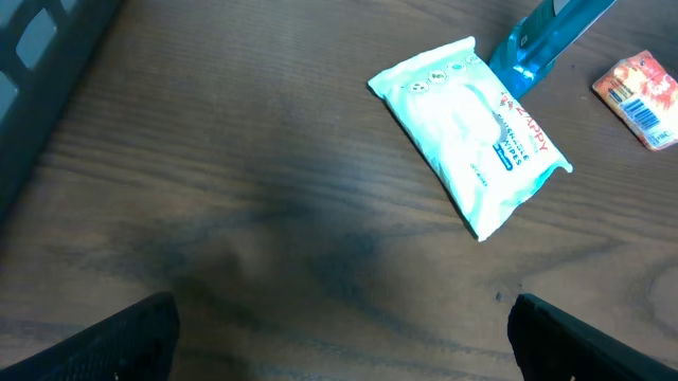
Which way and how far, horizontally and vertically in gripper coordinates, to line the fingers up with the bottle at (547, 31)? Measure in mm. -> Move the gripper 136 millimeters right and 68 millimeters up.
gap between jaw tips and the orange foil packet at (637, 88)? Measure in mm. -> roughly 324 millimeters
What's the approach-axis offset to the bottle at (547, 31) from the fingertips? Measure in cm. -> 17.9 centimeters more.
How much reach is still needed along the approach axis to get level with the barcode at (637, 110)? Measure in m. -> I'd say 0.212 meters.
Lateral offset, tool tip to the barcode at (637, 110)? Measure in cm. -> I'd say 24.5 centimeters right.
